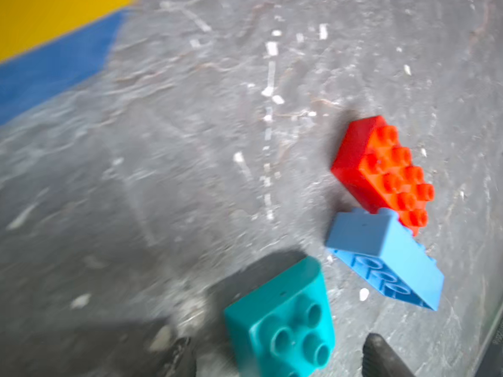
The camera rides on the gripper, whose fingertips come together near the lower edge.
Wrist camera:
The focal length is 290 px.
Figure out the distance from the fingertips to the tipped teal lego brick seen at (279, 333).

0.6 cm.

